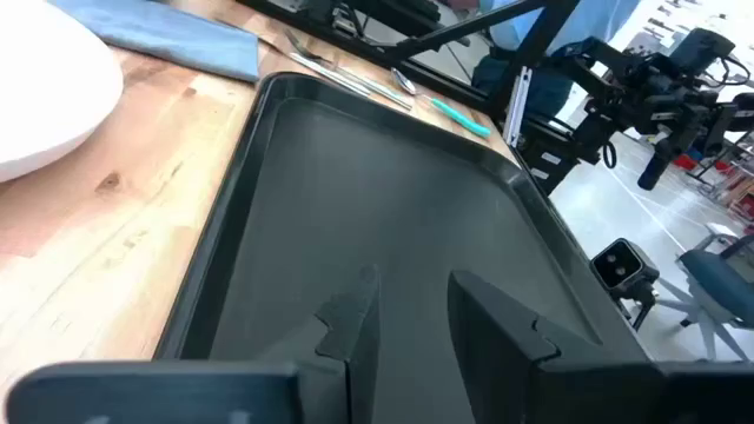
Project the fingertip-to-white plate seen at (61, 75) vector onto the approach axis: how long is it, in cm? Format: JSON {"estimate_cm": 21.0}
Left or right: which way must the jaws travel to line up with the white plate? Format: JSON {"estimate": "left"}
